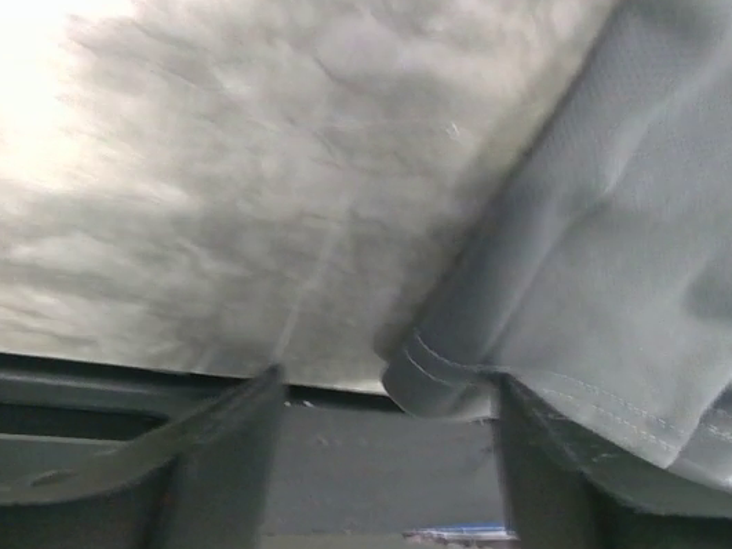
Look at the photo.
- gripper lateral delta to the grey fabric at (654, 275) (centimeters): right by 7.6
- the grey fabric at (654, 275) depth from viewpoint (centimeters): 15.5
